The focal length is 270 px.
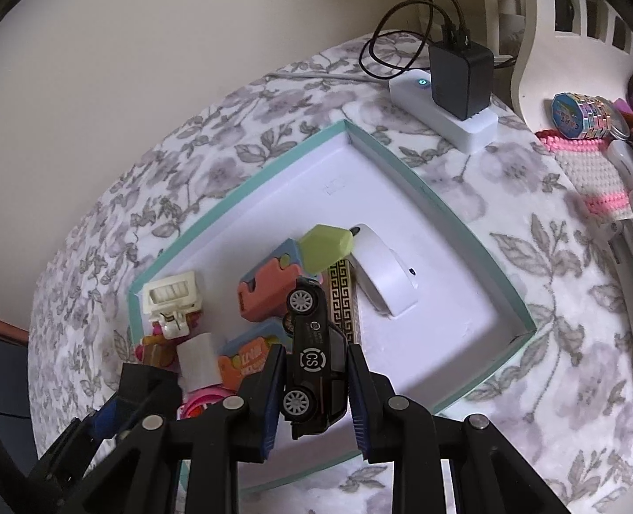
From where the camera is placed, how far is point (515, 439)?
4.46 inches

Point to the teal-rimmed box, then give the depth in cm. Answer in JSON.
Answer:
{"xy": [417, 182], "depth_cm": 18.3}

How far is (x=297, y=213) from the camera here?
0.770 ft

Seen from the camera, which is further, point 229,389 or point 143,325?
point 143,325

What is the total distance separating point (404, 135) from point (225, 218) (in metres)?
0.191

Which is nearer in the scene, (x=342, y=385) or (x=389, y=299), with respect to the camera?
(x=342, y=385)

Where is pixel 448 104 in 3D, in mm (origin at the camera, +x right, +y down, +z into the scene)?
(113, -134, 187)

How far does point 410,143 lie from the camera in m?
0.228

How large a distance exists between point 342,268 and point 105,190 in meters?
0.587

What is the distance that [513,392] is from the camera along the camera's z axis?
129 millimetres

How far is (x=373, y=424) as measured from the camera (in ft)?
0.220

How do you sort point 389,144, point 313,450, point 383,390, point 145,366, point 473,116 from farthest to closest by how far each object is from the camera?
1. point 389,144
2. point 473,116
3. point 313,450
4. point 145,366
5. point 383,390

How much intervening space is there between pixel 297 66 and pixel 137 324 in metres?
0.422

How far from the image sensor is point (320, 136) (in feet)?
0.758

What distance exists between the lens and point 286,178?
9.72 inches

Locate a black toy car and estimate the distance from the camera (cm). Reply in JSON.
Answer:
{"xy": [314, 358], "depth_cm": 9.9}

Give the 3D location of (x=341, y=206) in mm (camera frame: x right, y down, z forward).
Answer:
(20, -42, 223)

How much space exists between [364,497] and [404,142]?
0.298 meters

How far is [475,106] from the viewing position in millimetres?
171
